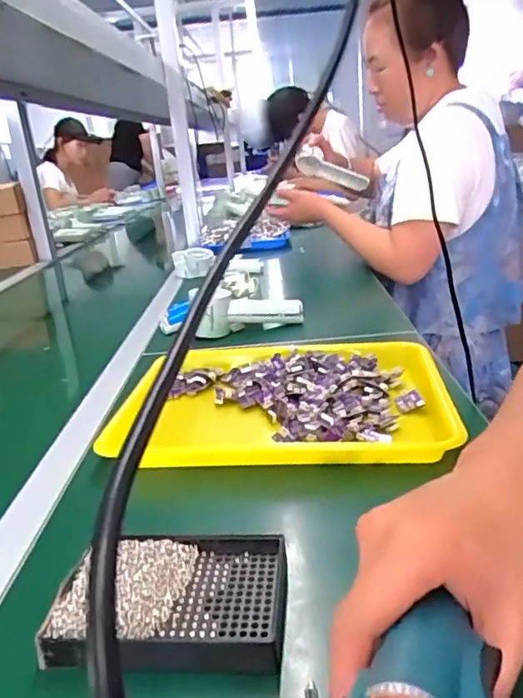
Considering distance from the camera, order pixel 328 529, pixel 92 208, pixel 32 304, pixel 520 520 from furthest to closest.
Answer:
pixel 92 208 > pixel 32 304 > pixel 328 529 > pixel 520 520

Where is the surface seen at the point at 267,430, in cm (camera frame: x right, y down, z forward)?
(0.6, 8.3, 57.5)

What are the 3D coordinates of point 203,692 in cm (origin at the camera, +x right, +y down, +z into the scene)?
(-3.3, 19.4, 31.5)

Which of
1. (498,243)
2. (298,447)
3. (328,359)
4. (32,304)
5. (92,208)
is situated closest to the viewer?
(298,447)

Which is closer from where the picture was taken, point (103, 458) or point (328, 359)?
point (103, 458)

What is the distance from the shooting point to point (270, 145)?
2.45 metres

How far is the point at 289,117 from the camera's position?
96.92 inches

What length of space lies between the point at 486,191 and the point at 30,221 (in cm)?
119.8

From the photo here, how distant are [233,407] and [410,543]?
395 millimetres

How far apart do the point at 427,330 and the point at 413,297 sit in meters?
0.07

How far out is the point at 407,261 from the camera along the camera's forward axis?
3.682 feet

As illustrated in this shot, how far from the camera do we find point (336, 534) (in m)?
0.42

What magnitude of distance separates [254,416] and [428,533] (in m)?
0.37

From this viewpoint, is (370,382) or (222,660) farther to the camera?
(370,382)

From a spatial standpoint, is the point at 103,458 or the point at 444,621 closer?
the point at 444,621

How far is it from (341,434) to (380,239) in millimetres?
713

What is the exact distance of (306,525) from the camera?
17.26 inches

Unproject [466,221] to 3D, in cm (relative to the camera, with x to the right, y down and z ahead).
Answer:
(39.5, -24.6, 107.8)

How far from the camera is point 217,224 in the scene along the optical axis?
67.00 inches

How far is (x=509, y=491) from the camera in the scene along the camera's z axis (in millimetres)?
250

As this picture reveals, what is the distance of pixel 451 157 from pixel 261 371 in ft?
2.04

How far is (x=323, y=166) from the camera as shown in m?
1.20

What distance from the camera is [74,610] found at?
0.34 metres
